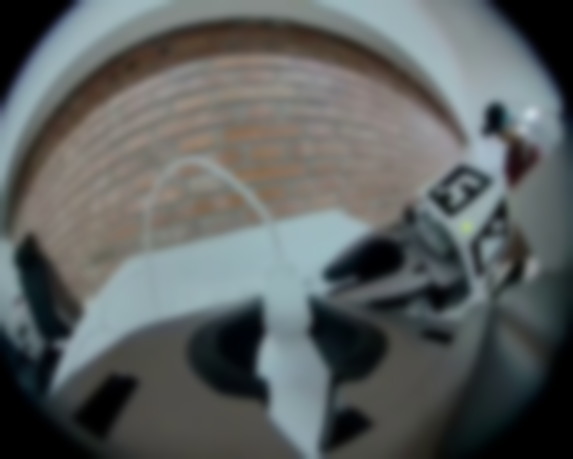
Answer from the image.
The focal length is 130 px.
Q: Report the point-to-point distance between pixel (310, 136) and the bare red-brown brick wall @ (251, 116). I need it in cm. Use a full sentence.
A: distance from pixel (310, 136) to the bare red-brown brick wall @ (251, 116) is roughly 18.4 centimetres
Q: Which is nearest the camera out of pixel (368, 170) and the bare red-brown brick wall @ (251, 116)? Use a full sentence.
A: Between pixel (368, 170) and the bare red-brown brick wall @ (251, 116), the one more in the foreground is the bare red-brown brick wall @ (251, 116).
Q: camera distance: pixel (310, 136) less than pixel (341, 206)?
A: yes
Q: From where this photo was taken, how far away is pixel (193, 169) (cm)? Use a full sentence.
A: The estimated depth of pixel (193, 169) from the camera is 30.9 centimetres.
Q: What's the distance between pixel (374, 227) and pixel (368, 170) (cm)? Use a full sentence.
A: Pixel (374, 227) and pixel (368, 170) are 29.8 centimetres apart.
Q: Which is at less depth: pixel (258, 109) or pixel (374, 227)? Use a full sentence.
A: In the comparison between pixel (258, 109) and pixel (374, 227), the closer to the camera is pixel (258, 109).
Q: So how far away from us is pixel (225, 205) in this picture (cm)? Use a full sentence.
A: In this image, the depth of pixel (225, 205) is roughly 37.5 centimetres.
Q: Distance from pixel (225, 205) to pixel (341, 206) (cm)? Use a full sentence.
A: The vector from pixel (341, 206) to pixel (225, 205) has a length of 41.9 centimetres.
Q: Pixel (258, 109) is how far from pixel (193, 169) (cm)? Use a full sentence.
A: Pixel (258, 109) lies at a distance from pixel (193, 169) of about 24.2 centimetres.
